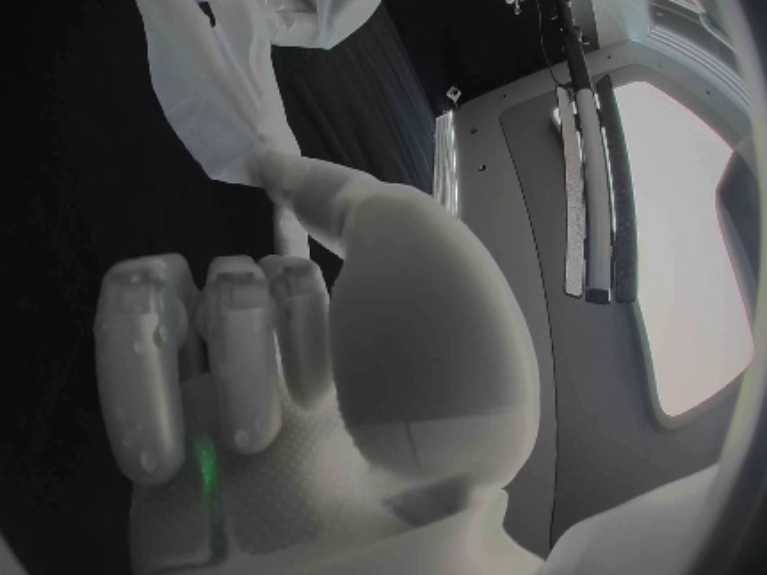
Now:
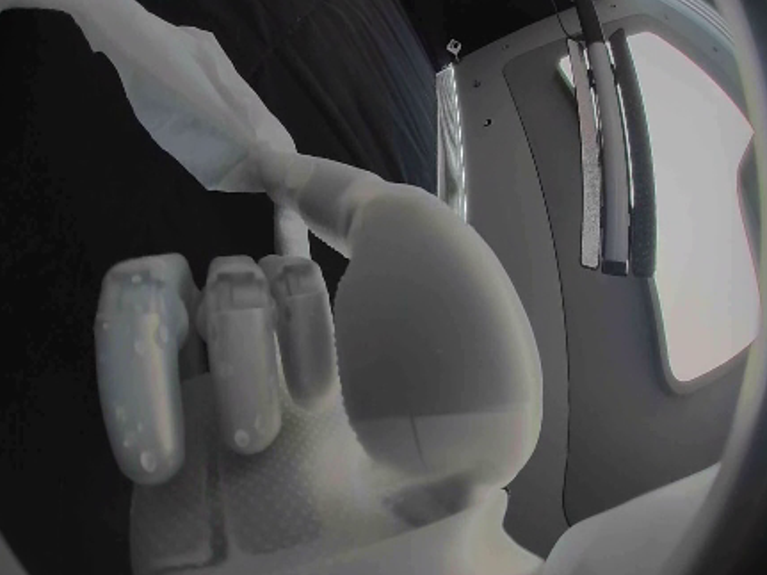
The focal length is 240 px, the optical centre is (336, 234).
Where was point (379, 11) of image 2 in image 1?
[384, 54]
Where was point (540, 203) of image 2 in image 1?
[531, 246]
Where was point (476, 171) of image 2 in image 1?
[469, 213]
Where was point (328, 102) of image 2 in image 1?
[331, 135]
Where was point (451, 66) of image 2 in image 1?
[450, 112]
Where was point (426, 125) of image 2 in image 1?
[423, 167]
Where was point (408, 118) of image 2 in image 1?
[406, 159]
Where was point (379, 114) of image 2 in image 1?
[379, 153]
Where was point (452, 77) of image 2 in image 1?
[451, 121]
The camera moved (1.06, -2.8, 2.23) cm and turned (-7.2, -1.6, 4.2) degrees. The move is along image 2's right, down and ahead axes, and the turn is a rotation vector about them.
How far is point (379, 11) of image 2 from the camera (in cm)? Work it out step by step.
Same point in image 1: (384, 54)
Lens distortion: too large to triangulate
Depth by eye ≈ 153.0 cm
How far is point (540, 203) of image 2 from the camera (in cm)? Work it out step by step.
Same point in image 1: (531, 246)
Lens distortion: too large to triangulate
Depth by eye ≈ 115.7 cm
